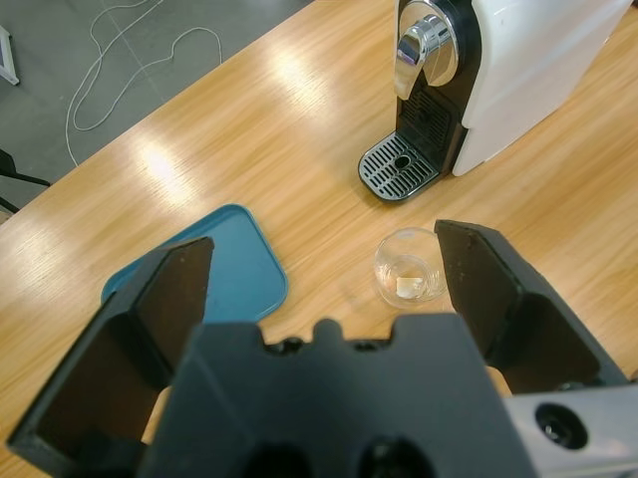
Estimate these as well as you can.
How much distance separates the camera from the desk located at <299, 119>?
0.448 meters.
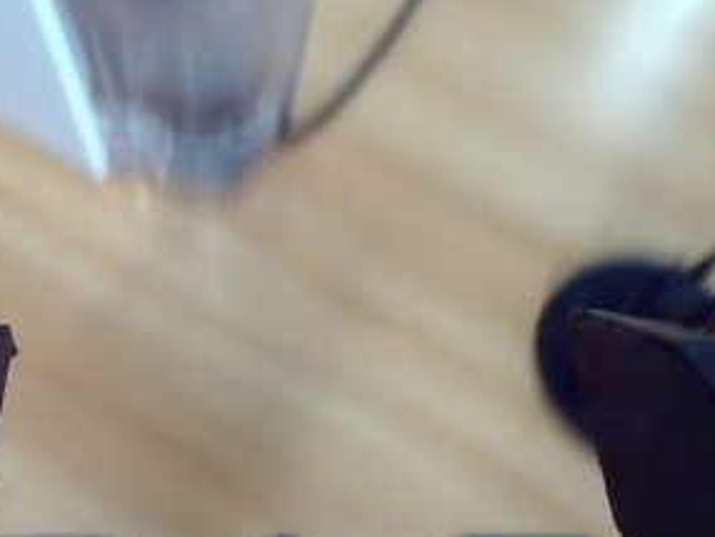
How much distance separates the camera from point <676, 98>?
0.449 meters.
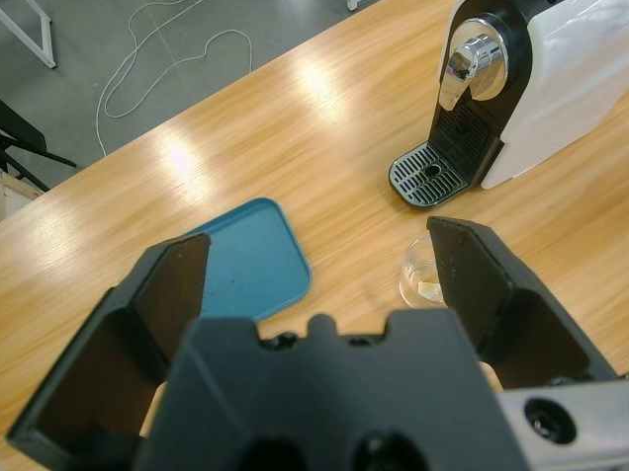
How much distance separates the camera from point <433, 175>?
0.382 meters.
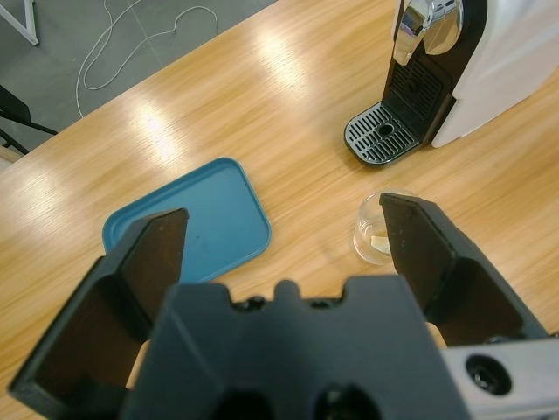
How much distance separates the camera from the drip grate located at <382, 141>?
0.348 meters.
